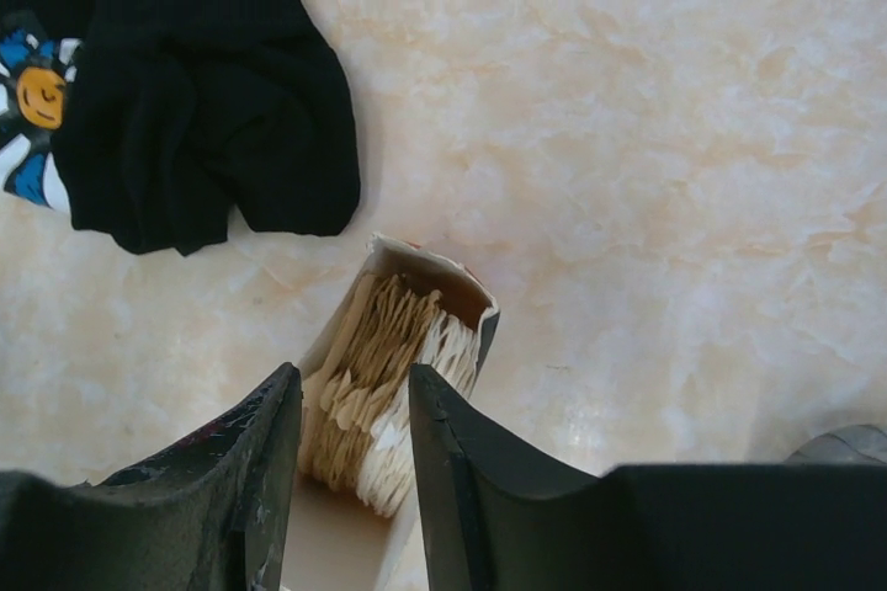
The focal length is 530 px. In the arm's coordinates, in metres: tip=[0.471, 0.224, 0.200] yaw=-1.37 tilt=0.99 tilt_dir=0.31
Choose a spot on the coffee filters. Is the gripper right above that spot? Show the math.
Coffee filters: pixel (377, 369)
Going straight down, the gripper lands at: (384, 368)
Offset right in the picture ≈ -0.002 m
Offset up in the picture ≈ -0.001 m
Picture right, in the arm's axes = (cos(yaw), sin(yaw)) = (cos(-1.37), sin(-1.37)) = (0.199, -0.980)
Picture up, in the arm's axes = (-sin(yaw), cos(yaw)) = (0.980, 0.199)
Move = offset right × picture right + offset up × picture up = -0.002 × (0.199, -0.980) + (-0.001) × (0.980, 0.199) = (-0.001, 0.002) m
New position = tip + move = (0.471, 0.224) + (-0.001, 0.002) = (0.470, 0.226) m
Distance to move = √((-0.001)² + 0.002²) = 0.002 m
Lined up (within 0.02 m)? 0.002 < 0.02, so yes
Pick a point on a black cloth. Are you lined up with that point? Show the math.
Black cloth: pixel (181, 111)
Going straight down, the gripper lands at: (384, 368)
Offset right in the picture ≈ -0.111 m
Offset up in the picture ≈ 0.132 m
Picture right, in the arm's axes = (cos(yaw), sin(yaw)) = (cos(-1.37), sin(-1.37)) = (0.199, -0.980)
Picture up, in the arm's axes = (-sin(yaw), cos(yaw)) = (0.980, 0.199)
Move = offset right × picture right + offset up × picture up = -0.111 × (0.199, -0.980) + 0.132 × (0.980, 0.199) = (0.107, 0.135) m
New position = tip + move = (0.471, 0.224) + (0.107, 0.135) = (0.578, 0.359) m
Distance to move = √(0.107² + 0.135²) = 0.172 m
Lined up (within 0.02 m)? 0.172 ≥ 0.02, so no
